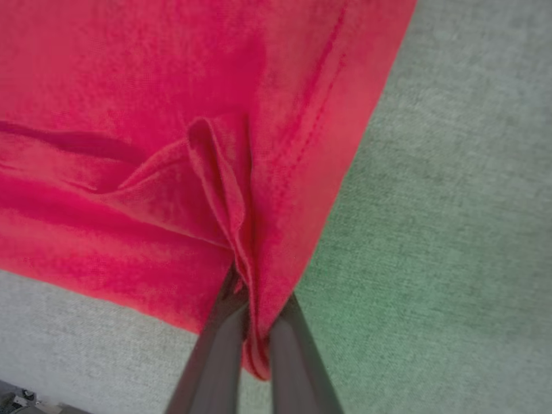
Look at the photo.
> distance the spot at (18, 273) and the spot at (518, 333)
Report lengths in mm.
183 mm
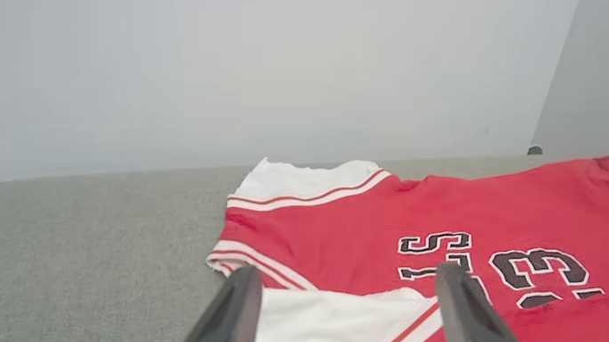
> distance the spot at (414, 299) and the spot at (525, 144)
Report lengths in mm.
679 mm
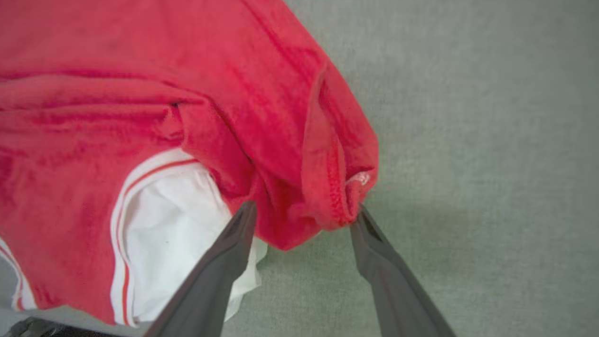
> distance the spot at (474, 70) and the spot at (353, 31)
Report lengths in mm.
83 mm
